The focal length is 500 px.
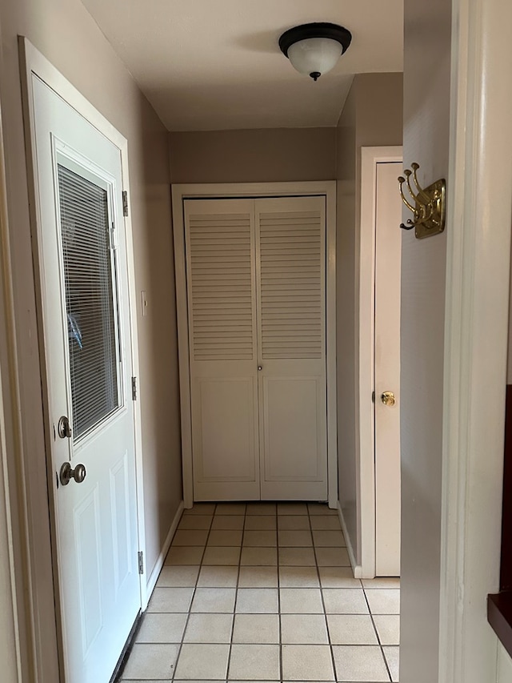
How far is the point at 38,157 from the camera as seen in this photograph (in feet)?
4.40

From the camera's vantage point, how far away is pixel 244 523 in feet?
10.3

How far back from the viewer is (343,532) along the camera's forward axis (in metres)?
2.98

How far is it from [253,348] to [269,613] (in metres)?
1.58

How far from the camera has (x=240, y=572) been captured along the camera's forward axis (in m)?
2.58

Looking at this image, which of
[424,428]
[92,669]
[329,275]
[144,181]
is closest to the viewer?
[424,428]

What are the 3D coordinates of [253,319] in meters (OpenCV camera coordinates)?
(-0.02, -0.15, 3.26)

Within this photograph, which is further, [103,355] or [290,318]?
[290,318]

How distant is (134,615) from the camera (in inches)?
83.7

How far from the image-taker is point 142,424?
2.33 meters

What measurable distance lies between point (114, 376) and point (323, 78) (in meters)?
1.70

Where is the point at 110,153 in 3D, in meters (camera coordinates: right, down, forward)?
(-0.56, -0.72, 1.92)

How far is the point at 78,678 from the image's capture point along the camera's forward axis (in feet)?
4.99

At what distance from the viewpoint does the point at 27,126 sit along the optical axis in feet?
4.17

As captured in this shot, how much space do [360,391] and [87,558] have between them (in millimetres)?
1416

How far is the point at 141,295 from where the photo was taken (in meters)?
2.37

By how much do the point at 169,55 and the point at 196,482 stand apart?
2517 millimetres

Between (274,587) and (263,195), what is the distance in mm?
2253

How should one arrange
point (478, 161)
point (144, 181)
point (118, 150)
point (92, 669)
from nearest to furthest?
point (478, 161), point (92, 669), point (118, 150), point (144, 181)

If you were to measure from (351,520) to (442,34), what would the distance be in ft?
7.77

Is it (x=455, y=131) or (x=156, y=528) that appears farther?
(x=156, y=528)

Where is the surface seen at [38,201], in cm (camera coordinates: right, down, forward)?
(-58, -37, 132)

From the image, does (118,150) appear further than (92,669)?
Yes
